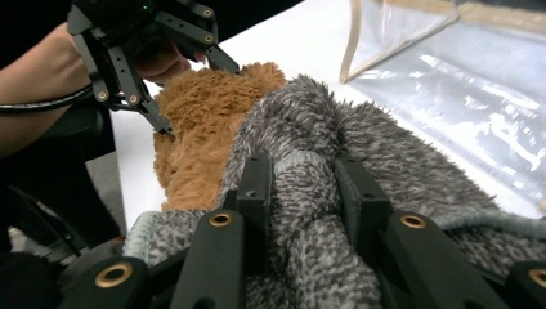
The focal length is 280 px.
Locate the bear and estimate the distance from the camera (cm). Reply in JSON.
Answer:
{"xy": [200, 122], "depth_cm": 18.7}

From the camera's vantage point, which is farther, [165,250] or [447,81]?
[447,81]

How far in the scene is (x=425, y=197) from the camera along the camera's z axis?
0.096 m

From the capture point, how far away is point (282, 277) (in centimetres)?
7.5

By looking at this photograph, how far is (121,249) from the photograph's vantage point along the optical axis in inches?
14.59

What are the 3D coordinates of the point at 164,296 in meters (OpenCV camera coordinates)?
(-0.024, 0.031, 0.061)

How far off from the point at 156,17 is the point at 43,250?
1.527 meters

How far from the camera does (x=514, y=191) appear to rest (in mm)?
206

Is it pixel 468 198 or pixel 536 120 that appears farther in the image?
pixel 536 120

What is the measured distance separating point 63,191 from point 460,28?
64.3 centimetres

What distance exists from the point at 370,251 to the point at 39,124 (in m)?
0.413

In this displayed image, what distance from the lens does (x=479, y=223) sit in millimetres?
85

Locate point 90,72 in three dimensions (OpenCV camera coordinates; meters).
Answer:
(-0.134, -0.060, 0.204)

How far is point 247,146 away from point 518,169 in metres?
0.225

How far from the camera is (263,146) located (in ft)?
0.344

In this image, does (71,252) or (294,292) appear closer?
(294,292)

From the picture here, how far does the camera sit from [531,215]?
7.54 inches

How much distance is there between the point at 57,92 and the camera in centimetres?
31.5
